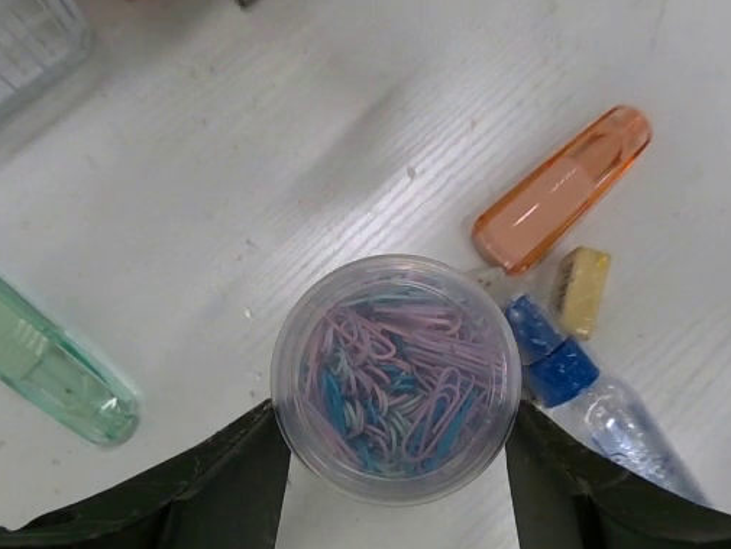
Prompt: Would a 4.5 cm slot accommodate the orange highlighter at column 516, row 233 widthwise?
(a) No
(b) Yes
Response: b

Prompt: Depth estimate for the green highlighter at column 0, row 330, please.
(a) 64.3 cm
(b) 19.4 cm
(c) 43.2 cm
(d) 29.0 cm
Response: b

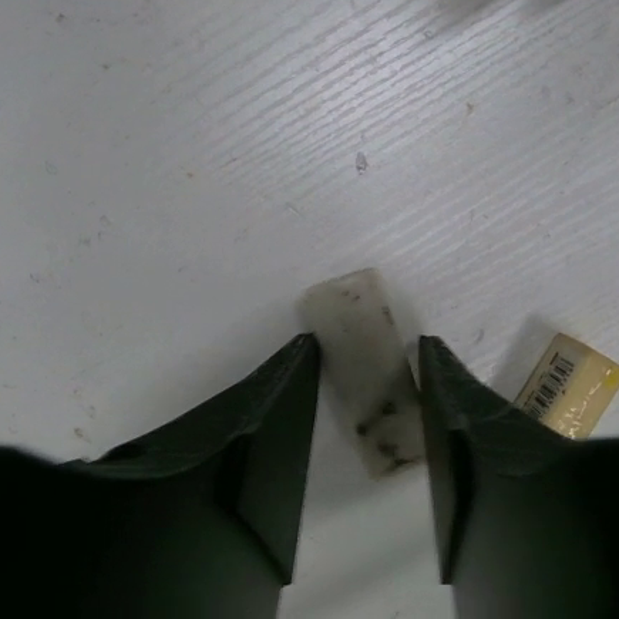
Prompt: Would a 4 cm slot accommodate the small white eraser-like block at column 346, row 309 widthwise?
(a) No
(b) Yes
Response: b

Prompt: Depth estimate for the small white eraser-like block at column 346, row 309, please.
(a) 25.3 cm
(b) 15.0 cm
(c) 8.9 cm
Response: b

